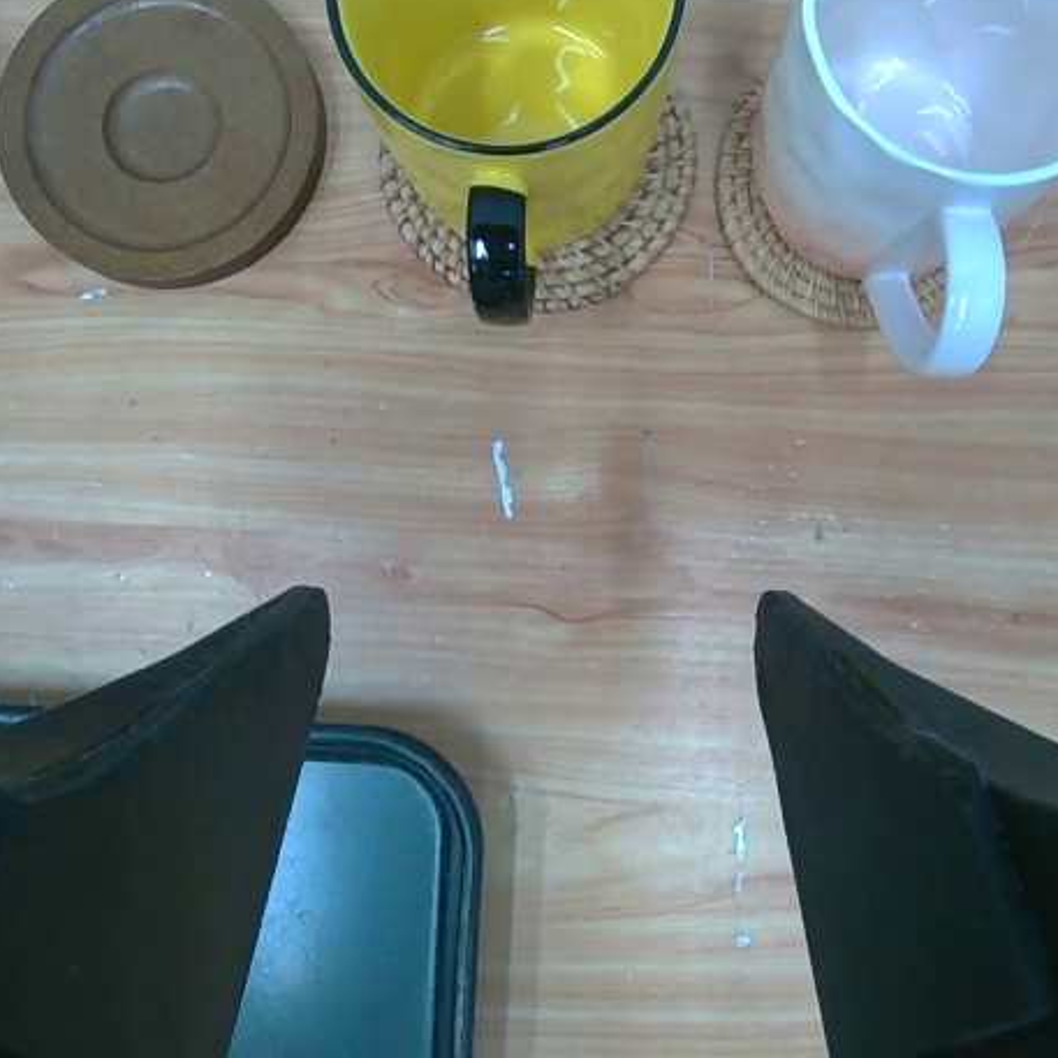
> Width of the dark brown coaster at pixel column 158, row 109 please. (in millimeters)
113 mm.
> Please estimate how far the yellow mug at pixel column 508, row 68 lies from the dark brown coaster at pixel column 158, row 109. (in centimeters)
12.0 cm.
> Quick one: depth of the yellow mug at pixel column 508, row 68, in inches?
11.9 in.
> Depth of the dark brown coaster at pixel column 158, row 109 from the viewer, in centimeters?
30.5 cm.
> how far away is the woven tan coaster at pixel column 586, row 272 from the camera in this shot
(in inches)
11.9 in.
